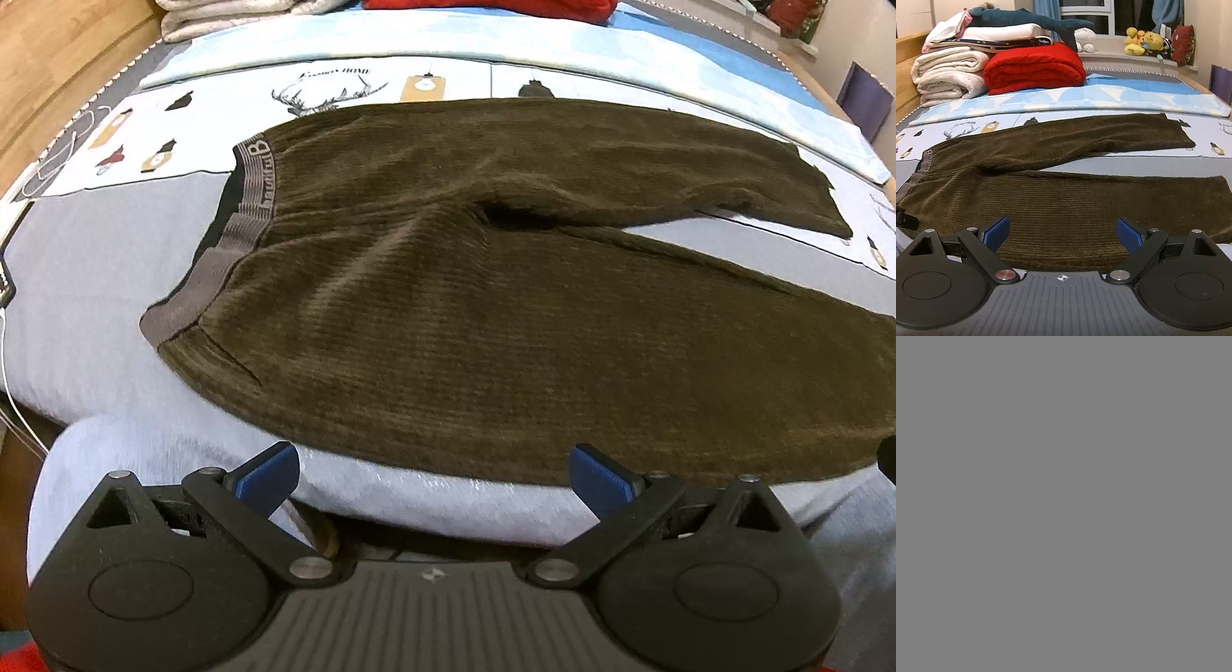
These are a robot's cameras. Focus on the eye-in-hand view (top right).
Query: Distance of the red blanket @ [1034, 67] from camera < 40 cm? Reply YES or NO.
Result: NO
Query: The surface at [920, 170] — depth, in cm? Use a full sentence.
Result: The distance from the camera to the surface at [920, 170] is 50.8 cm.
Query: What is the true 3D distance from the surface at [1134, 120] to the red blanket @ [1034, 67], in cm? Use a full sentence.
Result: Going straight from the surface at [1134, 120] to the red blanket @ [1034, 67] covers 61.6 cm.
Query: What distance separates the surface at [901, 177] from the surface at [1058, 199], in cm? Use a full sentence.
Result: The distance separating the surface at [901, 177] and the surface at [1058, 199] is roughly 58.3 cm.
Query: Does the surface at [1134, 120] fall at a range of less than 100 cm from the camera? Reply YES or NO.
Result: YES
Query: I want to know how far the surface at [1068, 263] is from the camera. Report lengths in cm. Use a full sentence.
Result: The surface at [1068, 263] sits 29.1 cm from the camera.
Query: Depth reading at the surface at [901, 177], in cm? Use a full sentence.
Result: The distance from the camera to the surface at [901, 177] comes out to 50.8 cm.
